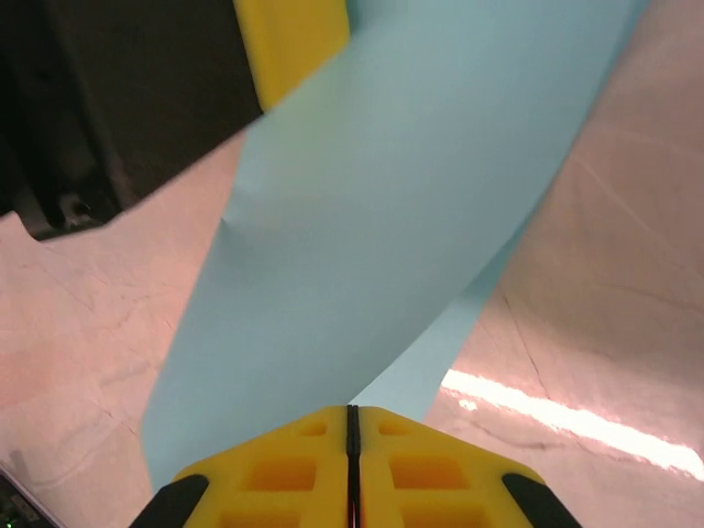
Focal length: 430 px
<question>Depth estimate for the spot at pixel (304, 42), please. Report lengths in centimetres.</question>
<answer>9</answer>
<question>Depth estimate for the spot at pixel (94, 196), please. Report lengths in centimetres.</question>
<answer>9</answer>
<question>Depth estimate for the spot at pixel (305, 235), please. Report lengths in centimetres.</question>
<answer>14</answer>
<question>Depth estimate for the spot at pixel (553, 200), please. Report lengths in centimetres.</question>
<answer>10</answer>
